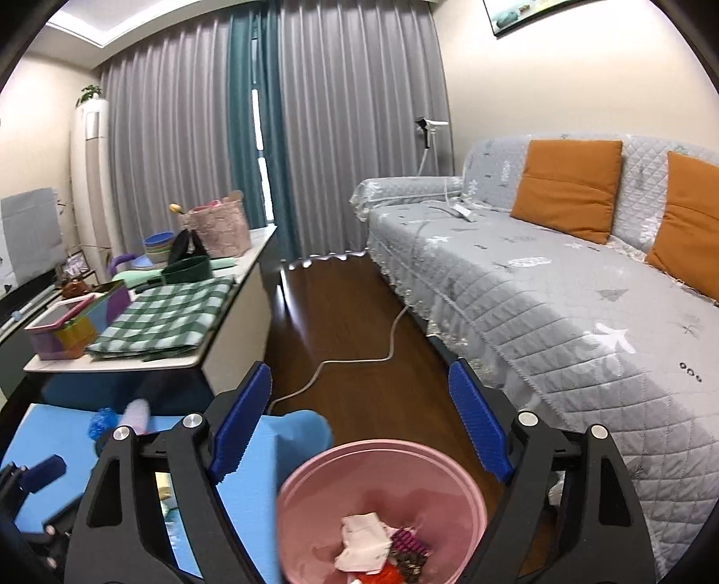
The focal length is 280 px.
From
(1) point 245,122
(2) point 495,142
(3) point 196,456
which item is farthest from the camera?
(1) point 245,122

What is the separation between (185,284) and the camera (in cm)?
54.8

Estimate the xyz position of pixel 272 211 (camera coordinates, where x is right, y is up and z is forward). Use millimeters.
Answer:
(-662, 643, 1982)

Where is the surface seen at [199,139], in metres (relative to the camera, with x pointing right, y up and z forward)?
(-1.239, 1.214, 1.630)

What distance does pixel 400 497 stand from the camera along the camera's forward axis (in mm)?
360

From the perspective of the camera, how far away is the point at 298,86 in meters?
1.635

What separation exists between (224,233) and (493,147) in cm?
147.2

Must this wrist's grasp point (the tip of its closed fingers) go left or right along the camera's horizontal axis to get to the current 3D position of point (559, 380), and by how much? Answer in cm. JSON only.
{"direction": "right", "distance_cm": 30.7}

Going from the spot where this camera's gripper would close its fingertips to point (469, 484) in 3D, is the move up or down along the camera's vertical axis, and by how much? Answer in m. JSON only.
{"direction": "down", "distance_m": 0.194}

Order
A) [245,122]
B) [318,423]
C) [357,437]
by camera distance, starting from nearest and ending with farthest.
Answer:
[318,423], [357,437], [245,122]

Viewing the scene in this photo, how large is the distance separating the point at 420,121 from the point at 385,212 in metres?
0.990

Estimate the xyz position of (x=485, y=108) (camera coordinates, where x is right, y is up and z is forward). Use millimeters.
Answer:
(847, 1244, 1392)

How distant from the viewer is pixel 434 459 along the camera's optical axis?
1.029ft

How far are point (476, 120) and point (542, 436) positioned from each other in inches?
82.91

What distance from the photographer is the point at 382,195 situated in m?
1.565

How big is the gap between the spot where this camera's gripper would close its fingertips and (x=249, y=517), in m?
0.250

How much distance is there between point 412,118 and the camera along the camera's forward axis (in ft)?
6.137

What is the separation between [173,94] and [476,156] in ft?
7.784

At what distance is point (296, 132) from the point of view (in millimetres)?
1791

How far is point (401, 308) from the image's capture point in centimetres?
128.9

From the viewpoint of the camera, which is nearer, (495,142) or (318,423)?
(318,423)

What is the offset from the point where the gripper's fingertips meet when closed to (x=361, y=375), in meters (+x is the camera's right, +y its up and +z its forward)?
(0.008, -0.225, 0.747)

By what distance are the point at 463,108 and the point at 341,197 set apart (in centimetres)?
122.1

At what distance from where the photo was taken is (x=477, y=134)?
62.69 inches

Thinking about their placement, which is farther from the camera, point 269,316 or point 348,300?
point 348,300

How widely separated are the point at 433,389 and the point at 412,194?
1222mm

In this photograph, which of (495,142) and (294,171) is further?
(294,171)
